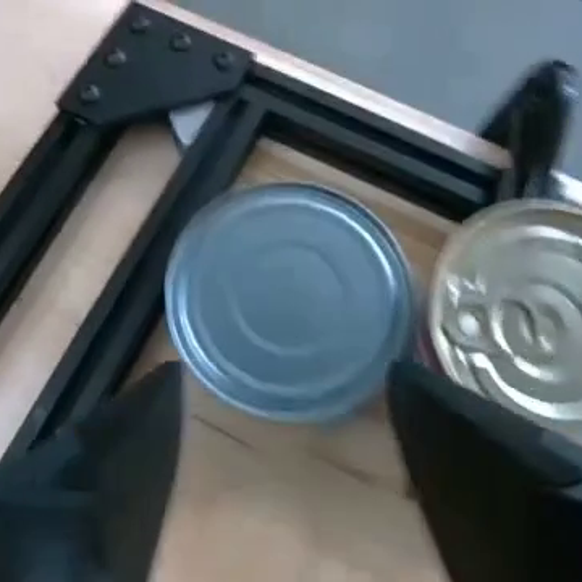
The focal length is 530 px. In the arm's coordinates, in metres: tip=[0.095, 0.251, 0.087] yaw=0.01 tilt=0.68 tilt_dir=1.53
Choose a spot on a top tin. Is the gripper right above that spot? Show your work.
Top tin: at (291, 288)
Going straight down, the gripper lands at: (269, 419)
Error right in the image ≈ 0.008 m
Error up in the image ≈ 0.045 m
Image right, in the arm's axes = (cos(yaw), sin(yaw)) = (cos(0.01), sin(0.01)) = (1.000, 0.010)
Image up, in the arm's axes = (-sin(yaw), cos(yaw)) = (-0.010, 1.000)
Move = error right * image right + error up * image up = 0.008 * (1.000, 0.010) + 0.045 * (-0.010, 1.000) = (0.008, 0.045) m
Target = tip + move = (0.095, 0.251) + (0.008, 0.045) = (0.103, 0.296) m
Distance to move = sqrt(0.008^2 + 0.045^2) = 0.046 m
Lined up (within 0.02 m)? 0.046 >= 0.02, so no
